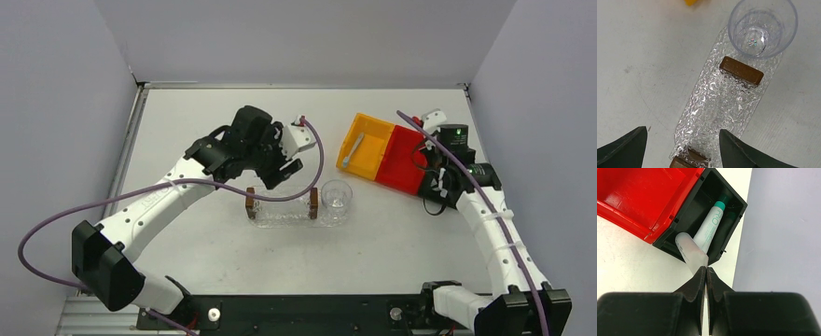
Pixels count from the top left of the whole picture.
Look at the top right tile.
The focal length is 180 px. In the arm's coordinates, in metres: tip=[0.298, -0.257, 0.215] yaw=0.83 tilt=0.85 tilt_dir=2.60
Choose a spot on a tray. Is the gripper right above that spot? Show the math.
Tray: pixel (726, 104)
Spot straight below the gripper: (709, 114)
Offset right in the picture: about 0.031 m
Offset up in the picture: about 0.018 m
Picture right, in the arm's axes = (cos(yaw), sin(yaw)) = (cos(0.83), sin(0.83)) = (0.675, 0.738)
Picture up, in the arm's axes = (-sin(yaw), cos(yaw)) = (-0.738, 0.675)
Move = offset right * picture right + offset up * picture up = 0.031 * (0.675, 0.738) + 0.018 * (-0.738, 0.675) = (0.008, 0.035) m
Target = tip + move = (0.298, -0.257) + (0.008, 0.035) = (0.306, -0.222) m
Distance to move = sqrt(0.008^2 + 0.035^2) = 0.036 m
Lined up (within 0.02 m)? 0.036 >= 0.02, so no
